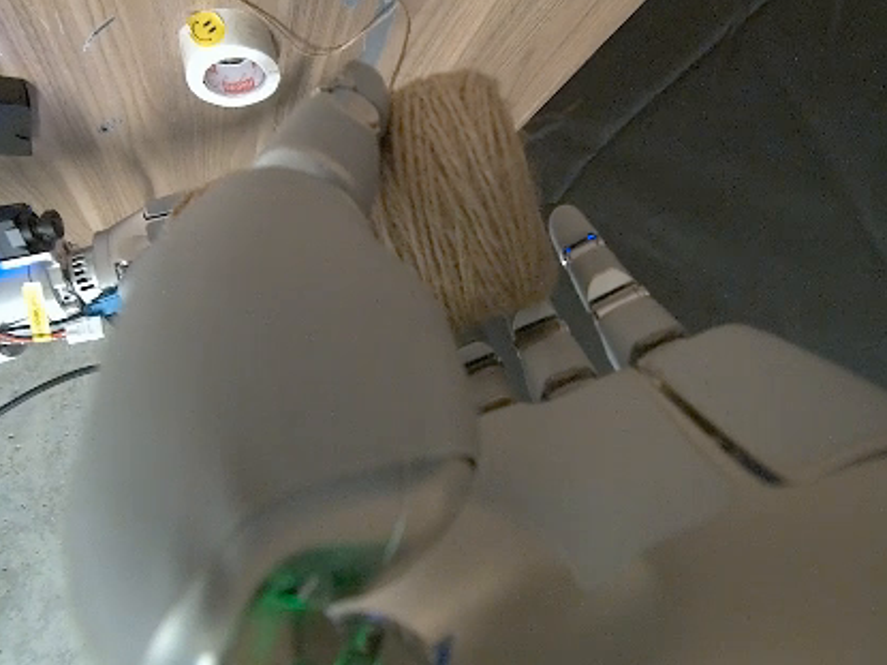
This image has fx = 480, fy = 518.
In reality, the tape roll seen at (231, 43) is 6.3 centimeters wide.
